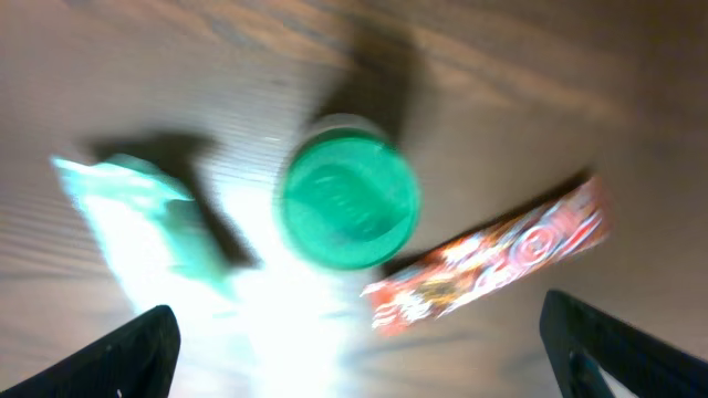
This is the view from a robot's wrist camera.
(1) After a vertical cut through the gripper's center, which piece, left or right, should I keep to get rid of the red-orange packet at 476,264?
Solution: Left.
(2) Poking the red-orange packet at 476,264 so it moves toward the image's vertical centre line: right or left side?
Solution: Right.
